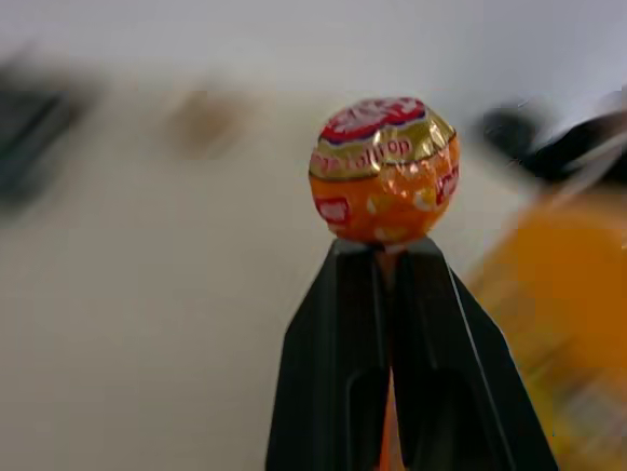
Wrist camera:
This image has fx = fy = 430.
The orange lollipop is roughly 0.03 metres across.
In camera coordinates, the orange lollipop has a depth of 0.07 metres.
